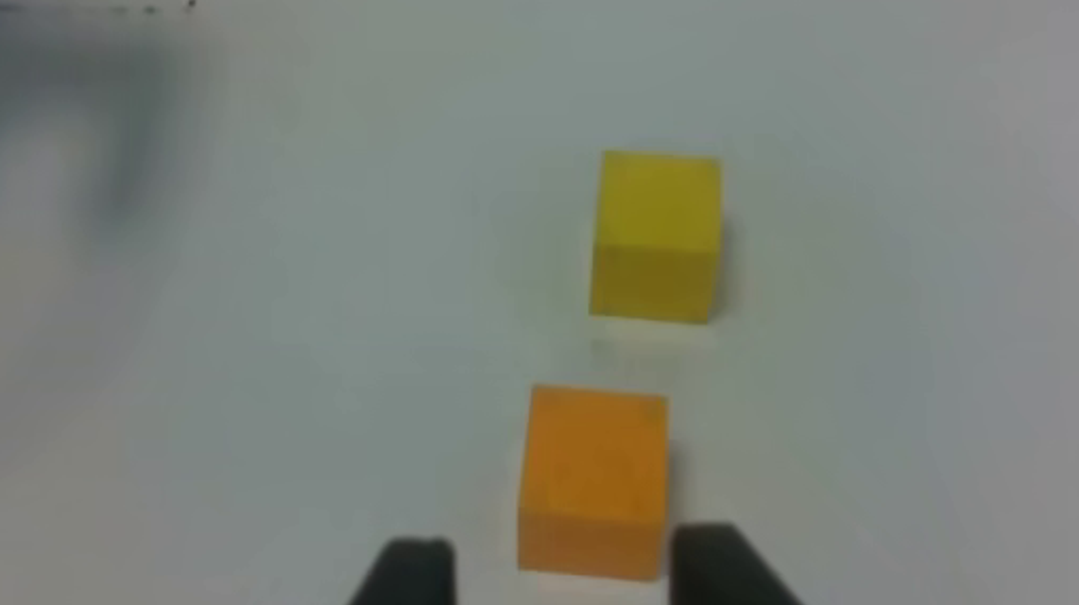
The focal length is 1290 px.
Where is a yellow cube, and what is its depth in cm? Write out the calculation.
Pixel: (655, 234)
Endpoints: (652, 319), (664, 153)
Span in pixels = √((664 - 652)² + (319 - 153)²) = 166 px
Physical span ≈ 5.6 cm
Depth = focal length · physical span / span in pixels = 1290 · 5.6 / 166 = 43.5 cm
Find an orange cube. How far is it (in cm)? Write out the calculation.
Pixel: (591, 478)
Endpoints: (587, 574), (603, 392)
Span in pixels = √((603 - 587)² + (574 - 392)²) = 183 px
Physical span ≈ 5.3 cm
Depth = focal length · physical span / span in pixels = 1290 · 5.3 / 183 = 37.4 cm
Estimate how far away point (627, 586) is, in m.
0.381
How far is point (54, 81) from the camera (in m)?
0.515
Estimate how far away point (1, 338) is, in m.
0.437
